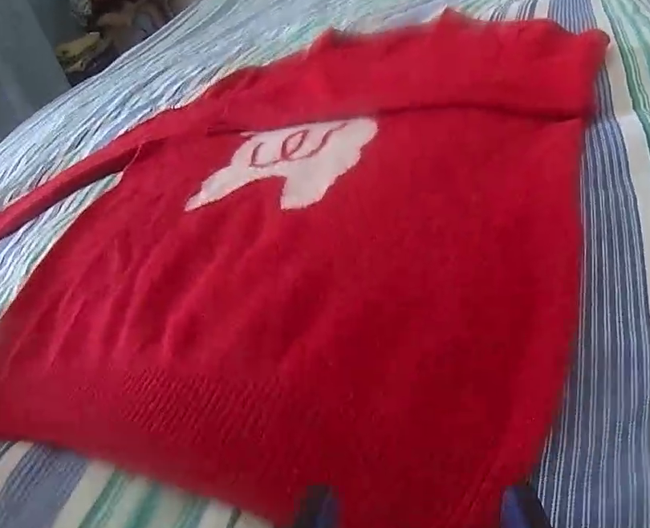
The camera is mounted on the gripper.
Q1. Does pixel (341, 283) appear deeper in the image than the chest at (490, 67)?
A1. No

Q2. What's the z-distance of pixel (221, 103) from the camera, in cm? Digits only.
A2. 47

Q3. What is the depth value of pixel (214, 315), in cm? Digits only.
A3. 22

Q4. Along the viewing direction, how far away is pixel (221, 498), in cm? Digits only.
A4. 15

